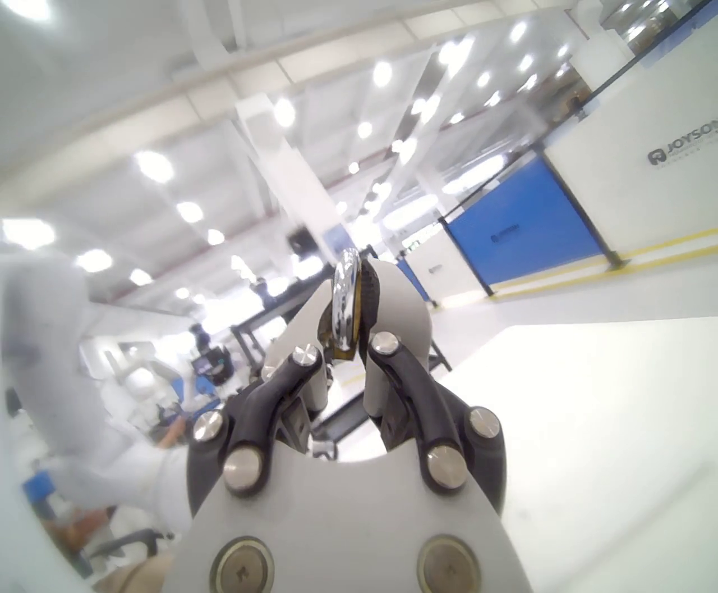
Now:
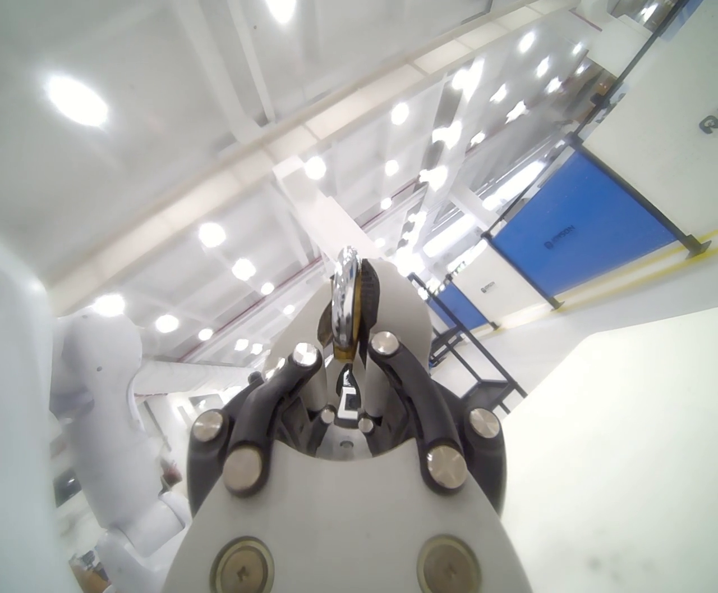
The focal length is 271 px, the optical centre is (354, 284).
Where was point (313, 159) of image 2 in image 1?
[283, 102]
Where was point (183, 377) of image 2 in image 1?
[113, 321]
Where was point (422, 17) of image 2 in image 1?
out of view
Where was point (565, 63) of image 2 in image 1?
[548, 63]
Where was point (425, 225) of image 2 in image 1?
[388, 198]
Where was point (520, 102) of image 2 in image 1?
[499, 91]
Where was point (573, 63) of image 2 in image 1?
[555, 65]
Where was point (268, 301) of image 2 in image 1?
[215, 250]
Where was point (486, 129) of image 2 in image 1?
[462, 111]
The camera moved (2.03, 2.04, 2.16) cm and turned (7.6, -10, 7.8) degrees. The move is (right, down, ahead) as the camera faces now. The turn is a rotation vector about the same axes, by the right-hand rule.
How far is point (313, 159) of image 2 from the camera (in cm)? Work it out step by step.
Same point in image 1: (283, 102)
Lens distortion: small
Without the rotation = (283, 102) rotated by (-7.6, 10, -7.8) degrees = (316, 162)
Disparity in x = 316 - 313 = 3 px, too small to triangulate
Estimated depth ~ 391.0 cm
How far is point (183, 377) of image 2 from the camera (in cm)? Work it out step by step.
Same point in image 1: (113, 321)
Lens distortion: too large to triangulate
Estimated depth ~ 510.6 cm
